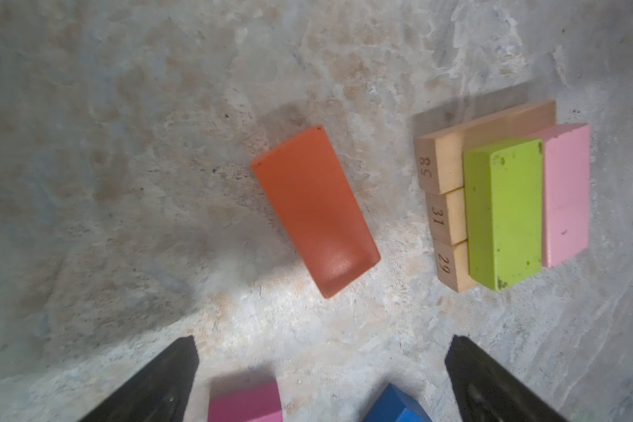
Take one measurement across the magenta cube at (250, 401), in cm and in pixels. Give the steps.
True size ≈ 3.0 cm
Edge pixels: (210, 401), (280, 401)
Size in the image = 280 − 210 = 70 px
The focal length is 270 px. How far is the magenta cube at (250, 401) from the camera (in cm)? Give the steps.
Depth = focal length × true size / size in the image = 270 × 3.0 / 70 = 11.6 cm
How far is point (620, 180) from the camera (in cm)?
18.8
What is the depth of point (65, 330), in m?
0.097
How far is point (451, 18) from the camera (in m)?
0.125
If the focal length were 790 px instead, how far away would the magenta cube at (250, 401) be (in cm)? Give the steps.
Depth = focal length × true size / size in the image = 790 × 3.0 / 70 = 33.9 cm
